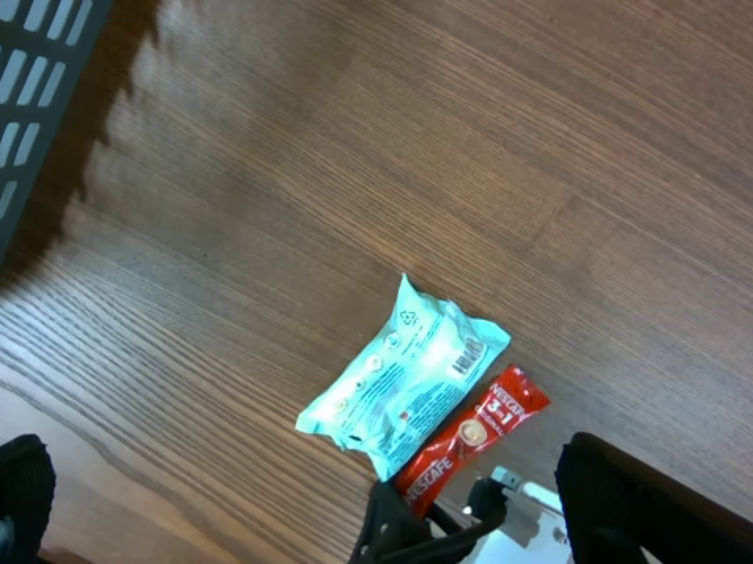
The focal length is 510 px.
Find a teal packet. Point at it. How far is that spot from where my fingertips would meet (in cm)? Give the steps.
Where the fingertips would meet: pixel (302, 462), depth ≈ 9.5 cm
Teal packet: pixel (418, 367), depth ≈ 32.2 cm
Forward = object depth - fingertip depth = 32.2 - 9.5 = 22.7 cm
Right of the fingertips ≈ 7.1 cm
Down from the fingertips ≈ 2.1 cm
Distance = √(forward² + right² + down²) = √(22.7² + 7.1² + 2.1²) = 23.9 cm
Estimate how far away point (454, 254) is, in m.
0.337
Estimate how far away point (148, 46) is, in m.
0.319
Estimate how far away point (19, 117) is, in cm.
25.9
